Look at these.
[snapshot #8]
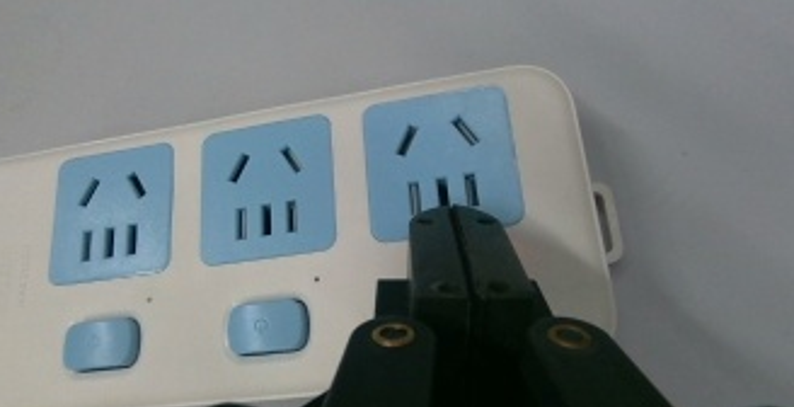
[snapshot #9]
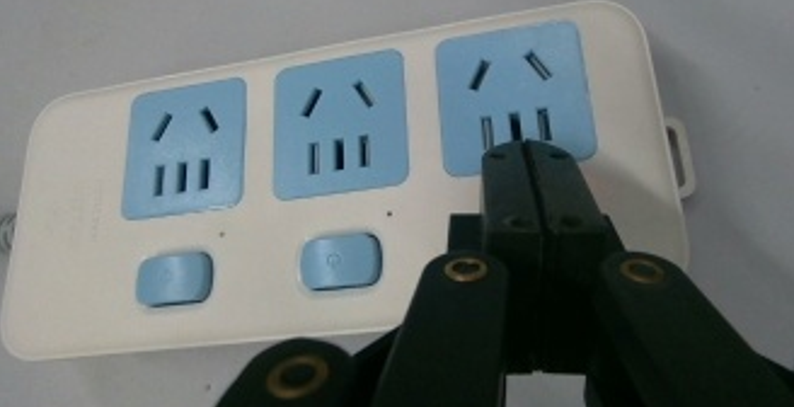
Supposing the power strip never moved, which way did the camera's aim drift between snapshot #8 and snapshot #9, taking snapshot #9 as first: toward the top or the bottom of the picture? the top
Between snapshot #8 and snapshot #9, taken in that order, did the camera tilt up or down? down
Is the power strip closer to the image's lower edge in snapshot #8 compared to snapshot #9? yes
